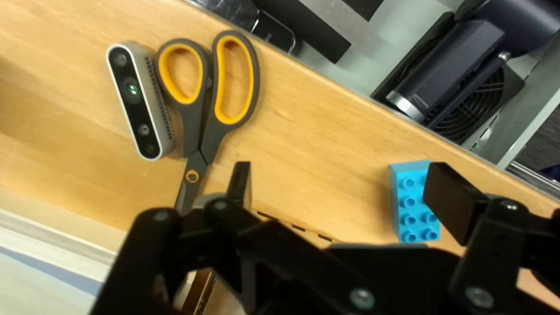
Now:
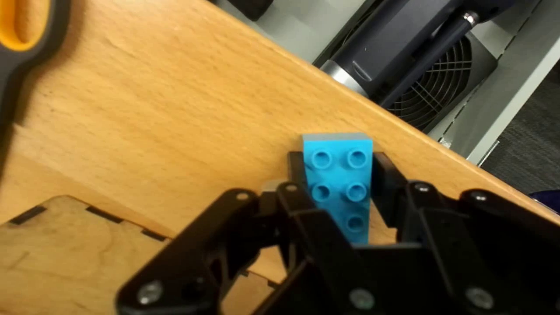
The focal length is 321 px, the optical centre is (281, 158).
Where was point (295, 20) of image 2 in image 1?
[365, 58]
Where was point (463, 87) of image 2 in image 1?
[497, 102]
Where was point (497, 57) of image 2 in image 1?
[524, 78]
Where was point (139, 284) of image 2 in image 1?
on the gripper
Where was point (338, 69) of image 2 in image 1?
[402, 98]
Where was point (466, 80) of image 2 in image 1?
[499, 97]
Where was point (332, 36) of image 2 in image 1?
[392, 68]
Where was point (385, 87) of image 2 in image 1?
[437, 107]
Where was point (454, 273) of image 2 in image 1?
on the gripper
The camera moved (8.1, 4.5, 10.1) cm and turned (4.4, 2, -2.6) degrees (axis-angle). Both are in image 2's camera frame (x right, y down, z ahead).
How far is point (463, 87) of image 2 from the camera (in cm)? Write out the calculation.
Match in image 1: (497, 102)
Lens distortion: small
With the camera's turn undone = (497, 102) rotated by (-4.4, -2, 2.6) degrees = (481, 137)
Shift in y = 137 − 87 = 50 px
Pixels from centre = 137 − 158 = -21 px
Depth = (focal length × move down − pixels from centre × move ahead) ÷ shift = (321 × 4.5 − (-21) × 10.1) ÷ 50 = (1444.5 − (-212.1)) ÷ 50 = 1656.6 ÷ 50 = 33.1 cm
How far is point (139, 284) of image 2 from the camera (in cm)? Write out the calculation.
Match in image 1: it moves with the camera, so can't triangulate
Depth by eye ≈ 7.8 cm
